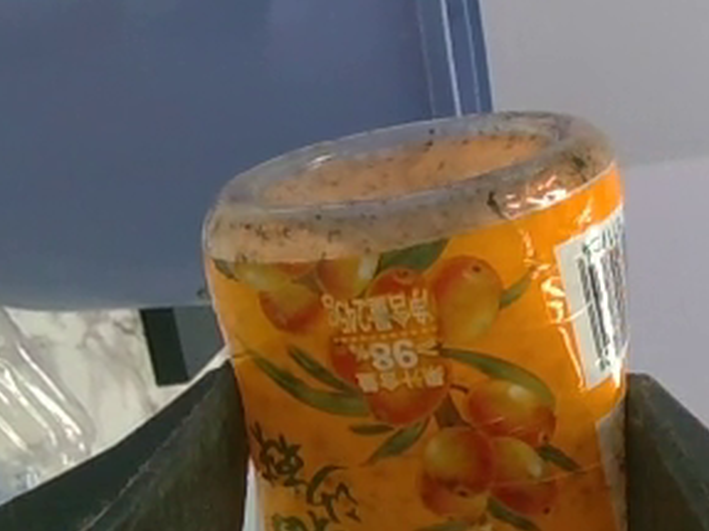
Can you tell how far pixel (322, 67) is from the camera in centimeters? Answer in JSON.
Answer:
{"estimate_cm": 36.8}
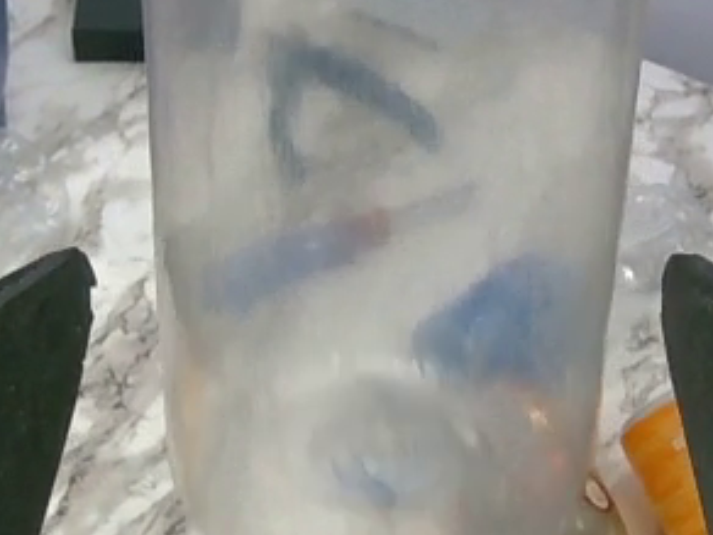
Can you tell how far pixel (145, 255) is from the camera in centimeters? Answer in JSON.
Answer:
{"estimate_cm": 51.3}
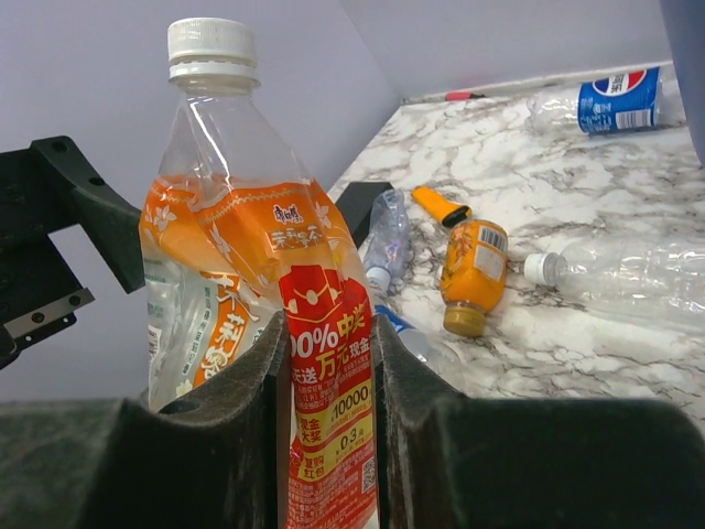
Can you tell how far pixel (356, 327) is from the camera in centimeters? Answer in JSON.
Answer:
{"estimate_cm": 14.4}
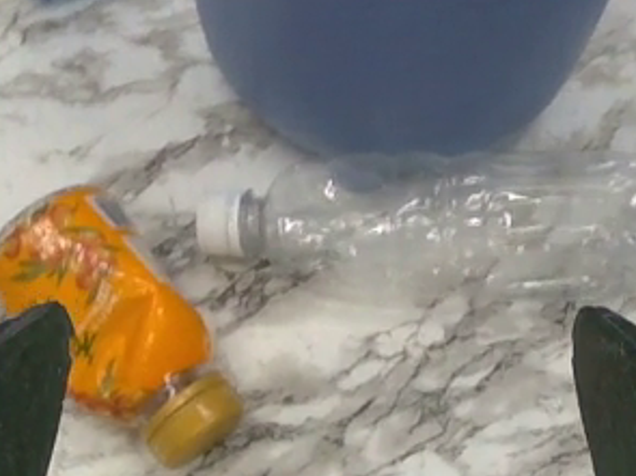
Can you tell how far pixel (208, 274) is from the camera in centimeters? Answer in JSON.
Answer:
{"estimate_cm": 40.8}
